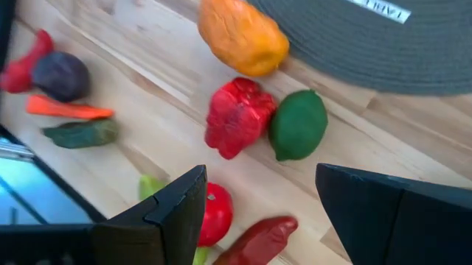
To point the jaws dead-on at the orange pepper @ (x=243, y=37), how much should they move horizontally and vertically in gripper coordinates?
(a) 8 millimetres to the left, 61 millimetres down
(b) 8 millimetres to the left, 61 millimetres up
(b) 8 millimetres to the left, 61 millimetres up
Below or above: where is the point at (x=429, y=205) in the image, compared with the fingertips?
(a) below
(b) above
(a) below
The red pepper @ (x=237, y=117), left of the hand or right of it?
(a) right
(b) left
(b) left
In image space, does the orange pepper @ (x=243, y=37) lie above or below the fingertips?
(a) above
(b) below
(a) above
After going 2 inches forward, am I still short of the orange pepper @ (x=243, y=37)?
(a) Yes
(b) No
(a) Yes
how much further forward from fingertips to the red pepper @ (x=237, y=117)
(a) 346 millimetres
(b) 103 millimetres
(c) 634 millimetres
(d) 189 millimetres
(b) 103 millimetres
